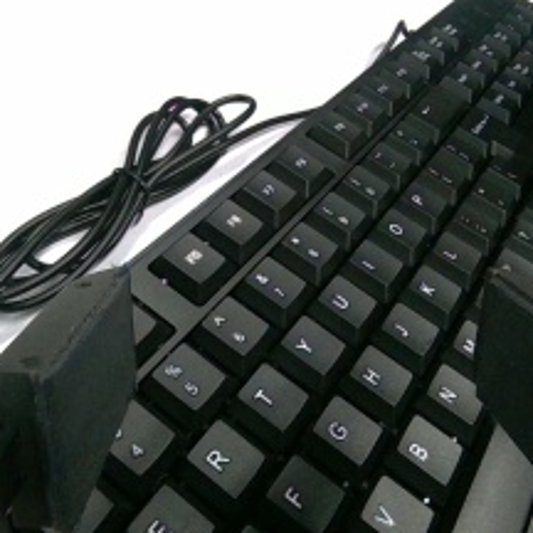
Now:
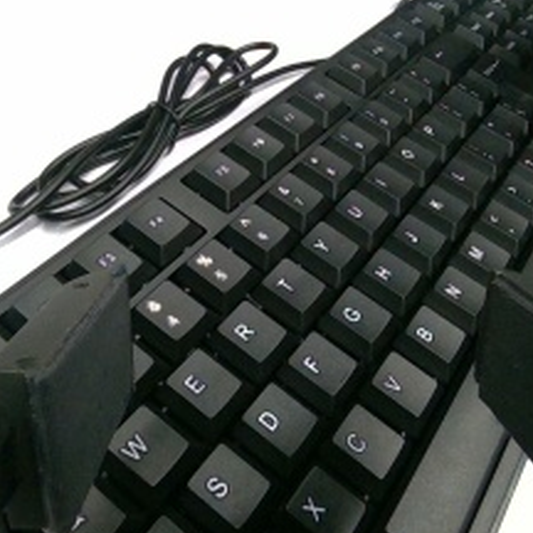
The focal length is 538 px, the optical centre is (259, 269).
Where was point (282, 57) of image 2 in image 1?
[261, 113]
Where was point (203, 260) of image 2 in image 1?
[172, 370]
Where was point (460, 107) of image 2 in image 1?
[449, 171]
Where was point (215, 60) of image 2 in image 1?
[189, 114]
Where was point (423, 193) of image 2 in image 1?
[413, 275]
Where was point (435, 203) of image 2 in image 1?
[426, 287]
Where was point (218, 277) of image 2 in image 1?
[188, 391]
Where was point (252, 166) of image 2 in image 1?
[227, 249]
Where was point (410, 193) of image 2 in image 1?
[400, 276]
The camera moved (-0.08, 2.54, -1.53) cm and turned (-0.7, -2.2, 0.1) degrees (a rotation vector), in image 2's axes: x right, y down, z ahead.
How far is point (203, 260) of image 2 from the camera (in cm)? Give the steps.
Match in image 1: (172, 370)
Lens distortion: small
Without the rotation = (172, 370) rotated by (0.7, 2.2, -0.1) degrees = (193, 363)
Shift in y = 363 − 260 = 103 px
Pixels from centre = 363 − 269 = 94 px
Depth = (focal length × move down − pixels from centre × move ahead) ÷ shift = (538 × 2.54 − 94 × (-1.53)) ÷ 103 = (1366.52 − (-143.82)) ÷ 103 = 1510.34 ÷ 103 = 14.7 cm
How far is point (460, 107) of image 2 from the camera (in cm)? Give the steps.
Match in image 1: (449, 171)
Lens distortion: small
Without the rotation = (449, 171) rotated by (0.7, 2.2, -0.1) degrees = (473, 162)
Shift in y = 162 − 107 = 55 px
Pixels from centre = 162 − 269 = -107 px
Depth = (focal length × move down − pixels from centre × move ahead) ÷ shift = (538 × 2.54 − (-107) × (-1.53)) ÷ 55 = (1366.52 − 163.71) ÷ 55 = 1202.81 ÷ 55 = 21.9 cm
